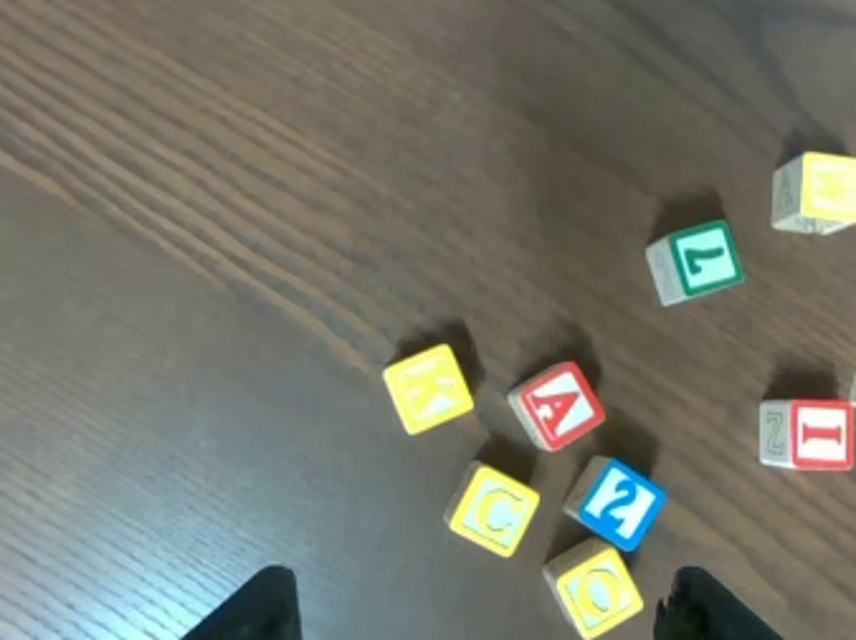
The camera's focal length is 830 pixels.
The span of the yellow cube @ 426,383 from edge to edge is 30 mm.
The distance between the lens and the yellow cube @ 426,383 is 348 mm.
